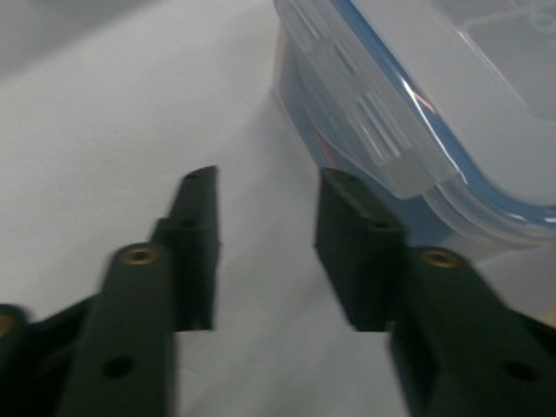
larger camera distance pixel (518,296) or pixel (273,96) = pixel (273,96)
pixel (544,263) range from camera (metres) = 0.157
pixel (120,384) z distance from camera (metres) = 0.048
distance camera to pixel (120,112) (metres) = 0.158
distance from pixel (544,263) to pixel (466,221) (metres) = 0.079
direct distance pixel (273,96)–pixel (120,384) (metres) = 0.147
